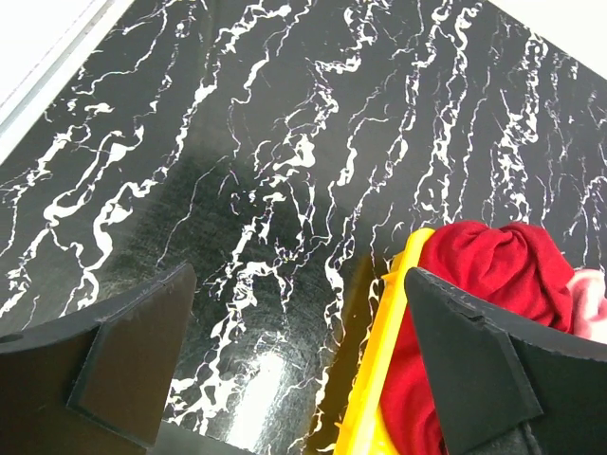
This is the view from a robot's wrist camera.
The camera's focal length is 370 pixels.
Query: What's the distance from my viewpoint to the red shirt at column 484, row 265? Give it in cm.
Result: 32.8 cm.
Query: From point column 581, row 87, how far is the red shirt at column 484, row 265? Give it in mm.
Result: 479 mm.
